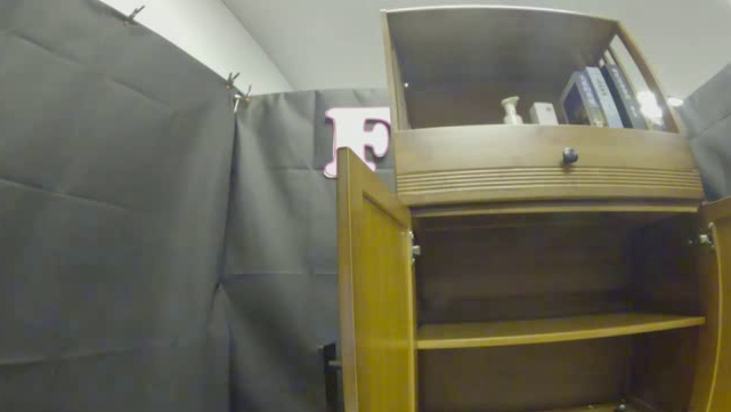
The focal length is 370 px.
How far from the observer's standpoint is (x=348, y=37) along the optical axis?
1.226 meters

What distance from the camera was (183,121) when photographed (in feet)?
1.799

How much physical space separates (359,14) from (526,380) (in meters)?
1.286

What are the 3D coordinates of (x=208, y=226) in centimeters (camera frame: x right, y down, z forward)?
(-24.6, 2.8, 53.5)

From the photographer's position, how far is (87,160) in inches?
14.06

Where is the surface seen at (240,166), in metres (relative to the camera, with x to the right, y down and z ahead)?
(-0.226, -0.090, 0.640)

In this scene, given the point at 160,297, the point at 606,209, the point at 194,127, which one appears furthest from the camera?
the point at 194,127

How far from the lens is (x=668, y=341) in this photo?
0.283 m

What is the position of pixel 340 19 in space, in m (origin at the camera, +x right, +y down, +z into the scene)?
(-0.088, -0.769, 1.156)

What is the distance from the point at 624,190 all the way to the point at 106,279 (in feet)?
1.815

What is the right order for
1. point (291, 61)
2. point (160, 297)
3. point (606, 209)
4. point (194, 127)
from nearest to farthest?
point (606, 209) < point (160, 297) < point (194, 127) < point (291, 61)

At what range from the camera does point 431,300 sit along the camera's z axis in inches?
17.45

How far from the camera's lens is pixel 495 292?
0.430 meters

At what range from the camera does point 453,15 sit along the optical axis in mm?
419

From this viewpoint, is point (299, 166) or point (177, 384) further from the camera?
point (299, 166)

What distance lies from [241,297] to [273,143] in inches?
12.98

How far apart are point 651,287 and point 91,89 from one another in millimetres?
778

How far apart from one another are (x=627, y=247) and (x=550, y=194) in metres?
0.242

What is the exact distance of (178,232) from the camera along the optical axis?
0.476 m

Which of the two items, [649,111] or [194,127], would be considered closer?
[649,111]

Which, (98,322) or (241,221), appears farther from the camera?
(241,221)

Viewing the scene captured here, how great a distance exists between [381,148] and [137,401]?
60.8 centimetres

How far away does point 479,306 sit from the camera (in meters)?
0.429
